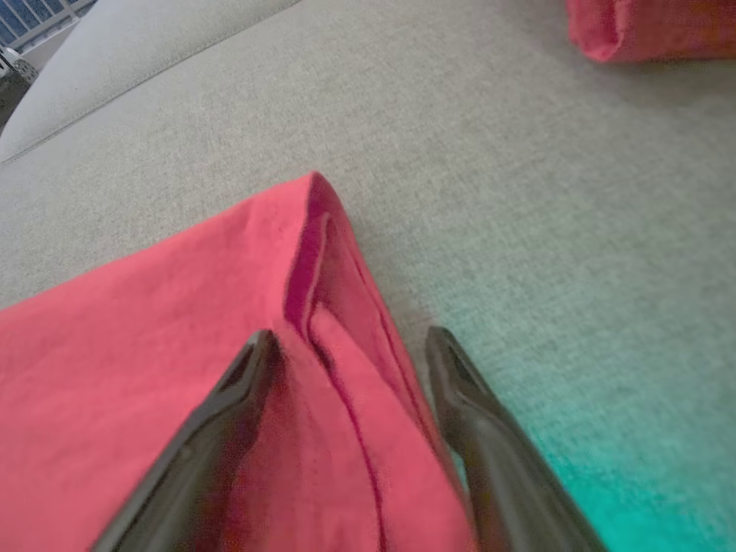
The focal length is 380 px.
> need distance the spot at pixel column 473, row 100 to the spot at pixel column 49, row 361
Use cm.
17 centimetres.
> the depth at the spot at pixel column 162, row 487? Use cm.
6 centimetres.
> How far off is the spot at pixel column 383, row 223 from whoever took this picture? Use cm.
12 centimetres.
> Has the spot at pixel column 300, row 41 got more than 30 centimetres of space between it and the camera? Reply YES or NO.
NO.
